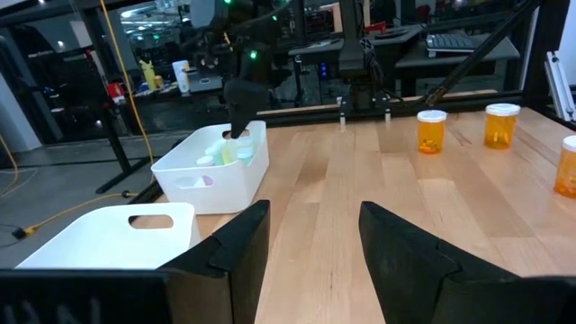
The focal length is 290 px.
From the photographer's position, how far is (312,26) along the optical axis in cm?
125.2

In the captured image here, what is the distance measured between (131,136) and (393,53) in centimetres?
343.2

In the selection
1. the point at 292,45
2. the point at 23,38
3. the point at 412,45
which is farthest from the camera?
the point at 23,38

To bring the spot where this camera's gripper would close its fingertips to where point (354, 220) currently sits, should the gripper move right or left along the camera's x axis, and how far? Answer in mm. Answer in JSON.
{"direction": "right", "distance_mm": 73}

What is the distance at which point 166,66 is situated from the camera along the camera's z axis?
233.4 centimetres

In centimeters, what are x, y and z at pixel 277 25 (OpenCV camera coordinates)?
(-1.9, -20.2, 42.1)

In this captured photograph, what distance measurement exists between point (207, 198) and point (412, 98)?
0.62 m

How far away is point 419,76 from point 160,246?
3.201 feet

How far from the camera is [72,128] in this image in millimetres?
3753

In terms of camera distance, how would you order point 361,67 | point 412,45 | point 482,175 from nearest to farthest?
point 482,175, point 361,67, point 412,45

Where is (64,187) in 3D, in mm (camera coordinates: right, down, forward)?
(-2106, 213, 2685)

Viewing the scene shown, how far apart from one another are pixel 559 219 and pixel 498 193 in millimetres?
68

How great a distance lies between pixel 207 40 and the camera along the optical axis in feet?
1.29

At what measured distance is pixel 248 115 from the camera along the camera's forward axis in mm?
459

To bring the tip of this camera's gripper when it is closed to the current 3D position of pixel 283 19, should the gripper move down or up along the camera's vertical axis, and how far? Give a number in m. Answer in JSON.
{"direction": "up", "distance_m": 0.233}

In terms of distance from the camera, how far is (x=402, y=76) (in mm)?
1029

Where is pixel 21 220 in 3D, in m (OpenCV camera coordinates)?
(-2.089, 0.429, 2.236)

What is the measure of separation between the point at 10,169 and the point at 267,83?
4.42 m

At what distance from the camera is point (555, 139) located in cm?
49.8

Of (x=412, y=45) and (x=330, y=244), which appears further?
(x=412, y=45)

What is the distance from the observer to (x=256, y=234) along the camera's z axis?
0.08m

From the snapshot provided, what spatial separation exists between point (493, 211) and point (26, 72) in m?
4.49

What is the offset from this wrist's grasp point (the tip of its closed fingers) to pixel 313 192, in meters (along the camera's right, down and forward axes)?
(0.026, 0.024, 0.350)

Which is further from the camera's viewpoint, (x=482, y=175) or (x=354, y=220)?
(x=482, y=175)

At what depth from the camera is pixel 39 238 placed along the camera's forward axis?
195.5cm

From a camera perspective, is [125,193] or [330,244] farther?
[125,193]

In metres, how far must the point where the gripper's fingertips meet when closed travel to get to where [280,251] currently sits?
0.26
